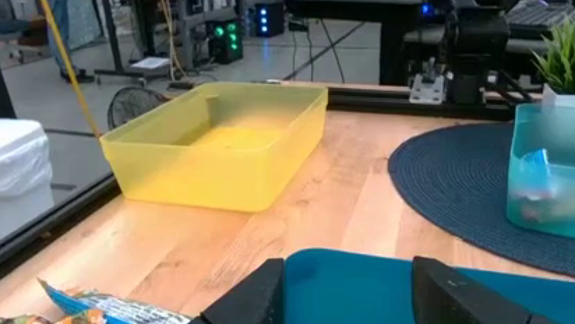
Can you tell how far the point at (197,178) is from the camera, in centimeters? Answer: 44.7 centimeters
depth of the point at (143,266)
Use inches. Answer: 15.1 inches
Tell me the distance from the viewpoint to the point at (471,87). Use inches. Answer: 26.9 inches
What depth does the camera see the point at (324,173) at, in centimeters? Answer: 52.8 centimeters
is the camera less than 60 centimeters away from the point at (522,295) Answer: Yep
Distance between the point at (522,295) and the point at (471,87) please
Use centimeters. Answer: 49.8 centimeters
